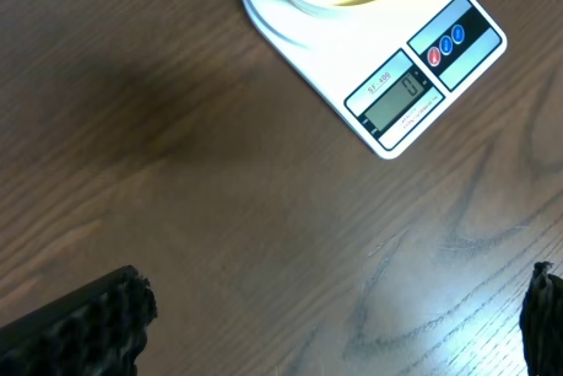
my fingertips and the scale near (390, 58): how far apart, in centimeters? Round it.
about 26 centimeters
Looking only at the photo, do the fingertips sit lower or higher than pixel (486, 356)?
higher
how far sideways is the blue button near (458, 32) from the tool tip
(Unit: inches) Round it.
right 4 inches
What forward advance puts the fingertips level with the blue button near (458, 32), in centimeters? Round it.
about 27 centimeters
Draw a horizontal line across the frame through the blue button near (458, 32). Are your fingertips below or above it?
below
